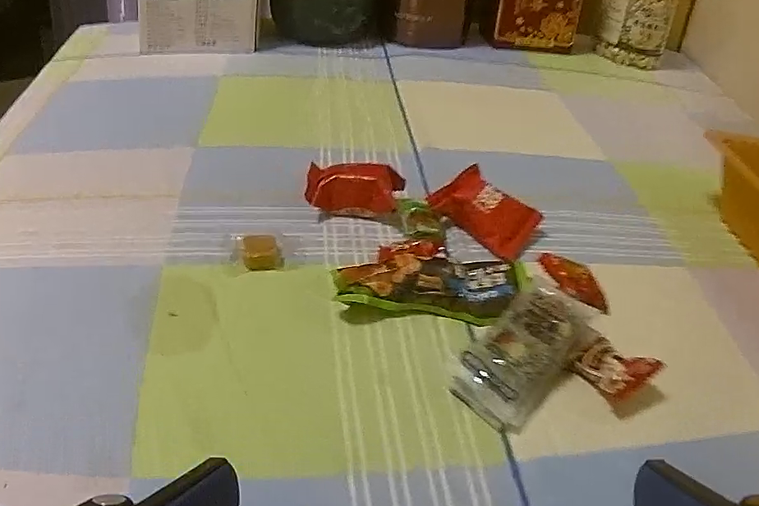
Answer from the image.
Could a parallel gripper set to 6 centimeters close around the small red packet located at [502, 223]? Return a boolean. true
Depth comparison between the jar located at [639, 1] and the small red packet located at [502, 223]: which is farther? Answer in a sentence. The jar sits farther back.
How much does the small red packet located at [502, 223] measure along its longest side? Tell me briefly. Estimated 6.5 centimeters.
